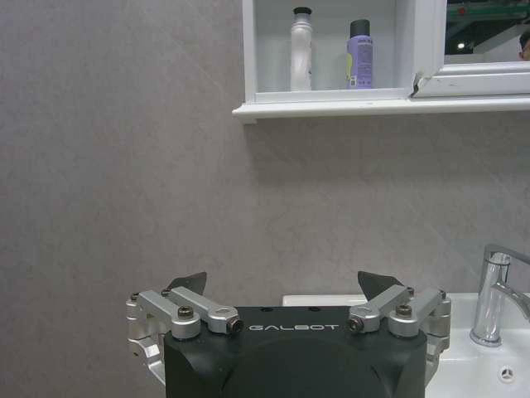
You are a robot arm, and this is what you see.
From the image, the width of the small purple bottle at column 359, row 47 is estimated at 1.7 inches.
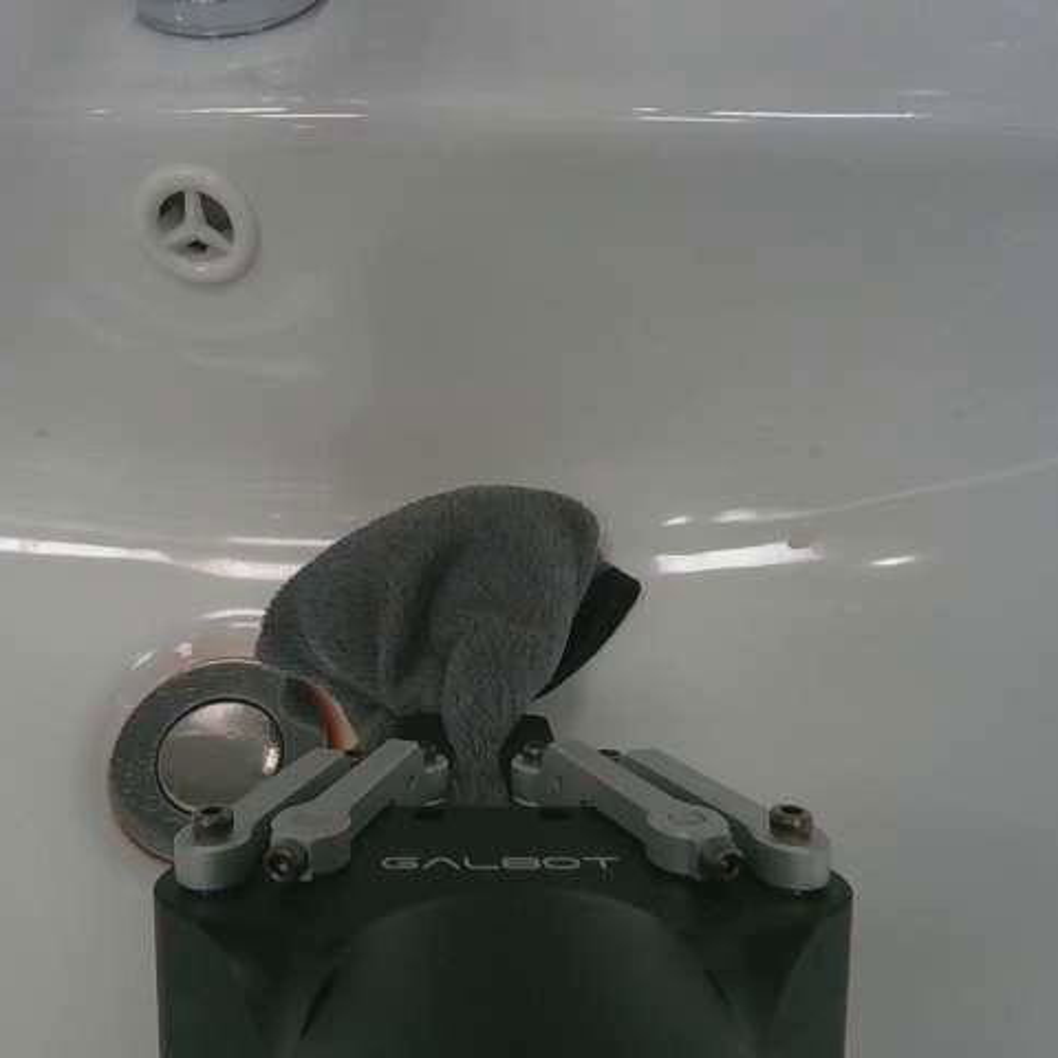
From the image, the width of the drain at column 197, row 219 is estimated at 1.1 inches.
